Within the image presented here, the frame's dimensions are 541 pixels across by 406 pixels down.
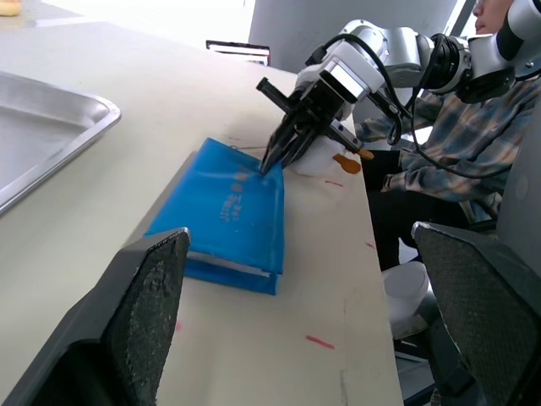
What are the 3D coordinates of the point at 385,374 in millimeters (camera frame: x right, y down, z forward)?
(64, 99, 186)

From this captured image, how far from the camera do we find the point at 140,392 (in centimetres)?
6.5

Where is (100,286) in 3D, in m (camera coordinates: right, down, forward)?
(-0.034, 0.017, 0.065)

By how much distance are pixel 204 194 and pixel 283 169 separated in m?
0.129

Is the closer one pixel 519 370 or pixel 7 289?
pixel 519 370

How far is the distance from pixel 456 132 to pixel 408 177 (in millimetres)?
180

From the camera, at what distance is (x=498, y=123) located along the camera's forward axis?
83.1cm

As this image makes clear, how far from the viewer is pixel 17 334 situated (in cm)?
15.9

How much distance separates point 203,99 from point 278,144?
0.749ft

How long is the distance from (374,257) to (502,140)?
29.65 inches

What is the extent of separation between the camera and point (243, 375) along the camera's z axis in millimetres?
168

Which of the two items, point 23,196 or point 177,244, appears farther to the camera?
point 23,196

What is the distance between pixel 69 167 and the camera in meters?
0.276

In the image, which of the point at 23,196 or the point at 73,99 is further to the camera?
the point at 73,99

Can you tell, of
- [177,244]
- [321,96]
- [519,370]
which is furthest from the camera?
[321,96]

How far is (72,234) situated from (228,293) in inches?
4.39

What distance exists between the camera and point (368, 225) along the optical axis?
0.305 metres

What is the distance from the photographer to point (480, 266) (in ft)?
0.233

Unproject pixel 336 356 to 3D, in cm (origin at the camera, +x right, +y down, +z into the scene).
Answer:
(3.7, 9.0, 18.9)

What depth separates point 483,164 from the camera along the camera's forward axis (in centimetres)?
84.0

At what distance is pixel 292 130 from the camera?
1.010 feet

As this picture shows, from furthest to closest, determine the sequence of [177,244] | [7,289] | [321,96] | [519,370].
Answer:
[321,96], [7,289], [177,244], [519,370]

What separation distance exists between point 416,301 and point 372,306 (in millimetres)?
217
